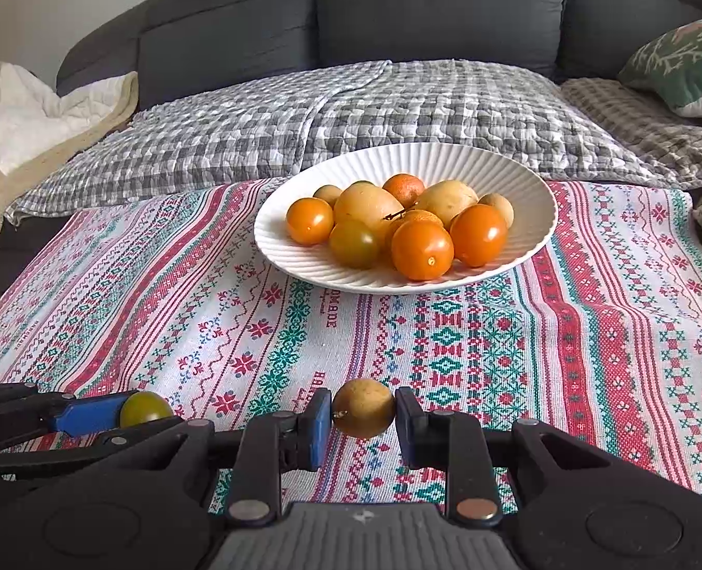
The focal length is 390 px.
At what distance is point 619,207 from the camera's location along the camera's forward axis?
0.257 metres

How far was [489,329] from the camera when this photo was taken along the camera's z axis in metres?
0.194

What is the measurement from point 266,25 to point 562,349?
0.963 metres

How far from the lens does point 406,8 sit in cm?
66.2

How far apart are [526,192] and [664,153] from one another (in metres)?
0.213

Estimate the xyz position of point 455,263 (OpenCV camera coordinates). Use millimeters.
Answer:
(58, -12, 209)

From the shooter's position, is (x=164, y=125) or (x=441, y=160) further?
(x=164, y=125)

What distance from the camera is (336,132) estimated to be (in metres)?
0.385

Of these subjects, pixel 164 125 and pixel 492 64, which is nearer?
pixel 164 125

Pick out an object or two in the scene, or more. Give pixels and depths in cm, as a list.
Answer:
- white ribbed plate (475, 163): 30.2 cm
- grey sofa (443, 7): 63.2 cm
- small round yellow-brown fruit (364, 407): 12.6 cm

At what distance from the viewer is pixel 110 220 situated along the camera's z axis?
43.8 centimetres

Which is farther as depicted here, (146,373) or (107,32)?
(107,32)

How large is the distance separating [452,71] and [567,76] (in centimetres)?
26.8

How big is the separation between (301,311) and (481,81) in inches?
19.96

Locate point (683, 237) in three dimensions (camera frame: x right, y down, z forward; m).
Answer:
(0.279, -0.046, 0.233)

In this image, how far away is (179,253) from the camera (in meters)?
0.317

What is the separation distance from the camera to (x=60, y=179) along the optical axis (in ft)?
1.837

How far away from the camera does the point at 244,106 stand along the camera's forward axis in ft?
1.585
